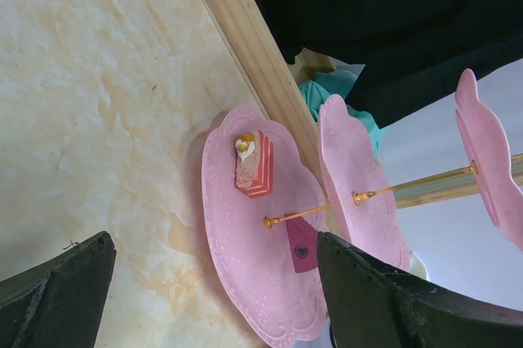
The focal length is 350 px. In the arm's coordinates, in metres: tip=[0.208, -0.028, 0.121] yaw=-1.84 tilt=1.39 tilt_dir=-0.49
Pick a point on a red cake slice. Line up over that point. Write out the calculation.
Red cake slice: at (254, 157)
Going straight down, the gripper lands at: (76, 263)
Offset right in the image ≈ 0.154 m
Offset up in the image ≈ 0.127 m
Image right, in the arm's axes = (cos(yaw), sin(yaw)) = (cos(-1.84), sin(-1.84)) = (-0.266, -0.964)
Image up, in the arm's axes = (-sin(yaw), cos(yaw)) = (0.964, -0.266)
Move = offset right · image right + offset up · image up = 0.154 · (-0.266, -0.964) + 0.127 · (0.964, -0.266) = (0.081, -0.182) m
Goal = tip + move = (0.208, -0.028) + (0.081, -0.182) = (0.289, -0.210) m
Distance to move = √(0.081² + (-0.182)²) = 0.199 m
Lined up before moving (within 0.02 m)? 0.199 ≥ 0.02, so no
